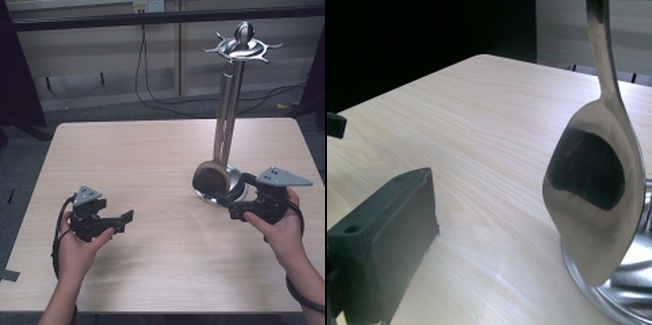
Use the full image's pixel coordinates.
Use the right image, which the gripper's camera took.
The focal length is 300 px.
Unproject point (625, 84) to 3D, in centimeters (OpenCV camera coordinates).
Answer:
(21.7, -12.5, 44.3)

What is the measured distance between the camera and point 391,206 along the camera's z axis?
0.075 m

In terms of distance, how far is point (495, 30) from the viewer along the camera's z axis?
4.261 ft

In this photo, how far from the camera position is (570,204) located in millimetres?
180

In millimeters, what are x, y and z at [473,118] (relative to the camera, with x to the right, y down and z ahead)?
(-21, -65, 440)

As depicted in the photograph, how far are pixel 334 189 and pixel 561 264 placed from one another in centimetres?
27.5

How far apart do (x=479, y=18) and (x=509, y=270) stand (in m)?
1.226

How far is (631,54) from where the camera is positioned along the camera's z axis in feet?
4.450

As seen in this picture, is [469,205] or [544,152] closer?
[469,205]

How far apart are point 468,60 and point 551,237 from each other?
52.3cm

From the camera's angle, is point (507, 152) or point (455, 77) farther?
point (455, 77)

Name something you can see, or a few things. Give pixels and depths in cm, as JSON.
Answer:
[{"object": "spoon", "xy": [596, 196], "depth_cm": 15.3}]

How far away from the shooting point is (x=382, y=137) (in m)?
0.445

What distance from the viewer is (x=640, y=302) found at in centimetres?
18.1

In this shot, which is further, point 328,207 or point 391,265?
point 328,207

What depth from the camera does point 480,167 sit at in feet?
1.122

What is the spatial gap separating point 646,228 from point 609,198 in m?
0.103

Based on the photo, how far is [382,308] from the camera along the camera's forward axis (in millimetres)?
68
